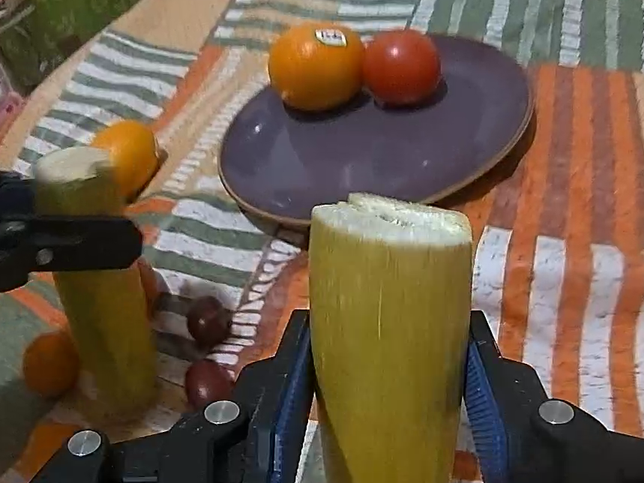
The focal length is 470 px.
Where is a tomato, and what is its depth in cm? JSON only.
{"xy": [402, 69], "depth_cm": 27.1}
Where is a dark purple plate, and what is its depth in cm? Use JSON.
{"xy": [282, 160], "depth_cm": 28.0}
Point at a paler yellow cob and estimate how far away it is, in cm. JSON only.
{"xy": [390, 265], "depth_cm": 8.5}
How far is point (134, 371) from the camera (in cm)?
16.9
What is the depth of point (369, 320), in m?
0.086
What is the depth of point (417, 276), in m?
0.085
